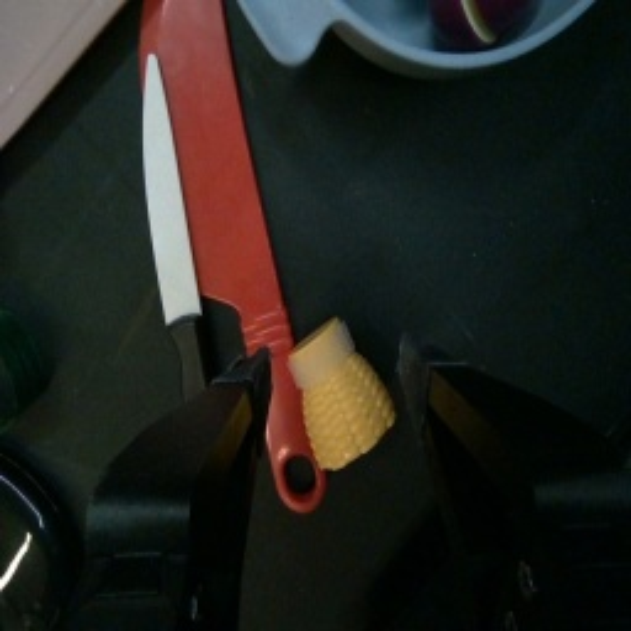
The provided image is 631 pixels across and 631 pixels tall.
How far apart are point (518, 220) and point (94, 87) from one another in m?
0.172

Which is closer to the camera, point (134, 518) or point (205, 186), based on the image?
point (134, 518)

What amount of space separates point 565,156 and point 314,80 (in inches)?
4.00

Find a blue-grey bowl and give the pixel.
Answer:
(395, 30)

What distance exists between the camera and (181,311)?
15.6 centimetres

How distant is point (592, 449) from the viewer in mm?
75

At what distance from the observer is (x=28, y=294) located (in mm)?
161

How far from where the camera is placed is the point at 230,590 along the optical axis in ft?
0.327

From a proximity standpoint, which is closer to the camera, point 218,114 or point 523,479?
point 523,479

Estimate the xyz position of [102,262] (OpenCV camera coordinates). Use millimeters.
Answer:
(-89, -16, 159)

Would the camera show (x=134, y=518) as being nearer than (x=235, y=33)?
Yes

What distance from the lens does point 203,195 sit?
15.2 centimetres

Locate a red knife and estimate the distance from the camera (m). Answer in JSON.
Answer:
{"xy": [227, 235], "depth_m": 0.154}

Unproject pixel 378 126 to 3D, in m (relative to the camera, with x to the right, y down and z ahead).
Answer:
(0.024, -0.054, 0.150)

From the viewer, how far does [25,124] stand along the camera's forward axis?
14.9cm

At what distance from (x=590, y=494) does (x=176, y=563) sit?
77 mm

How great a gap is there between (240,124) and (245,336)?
0.063 metres

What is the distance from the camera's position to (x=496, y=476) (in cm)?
8.4

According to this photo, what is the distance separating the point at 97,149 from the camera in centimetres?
15.2
